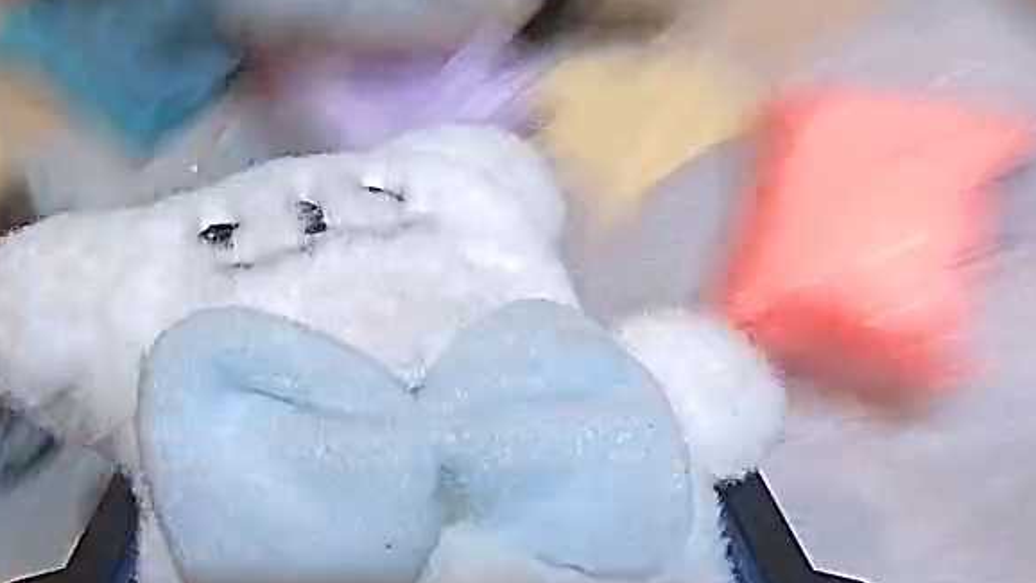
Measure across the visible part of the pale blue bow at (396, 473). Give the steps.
Physical size ≈ 4.3 cm
Endpoints: (145, 479), (688, 467)
Size in the image = √((688 − 145)² + (479 − 467)²) = 543 px
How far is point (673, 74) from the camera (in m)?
0.239
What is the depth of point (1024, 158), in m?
0.195
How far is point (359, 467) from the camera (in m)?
0.078
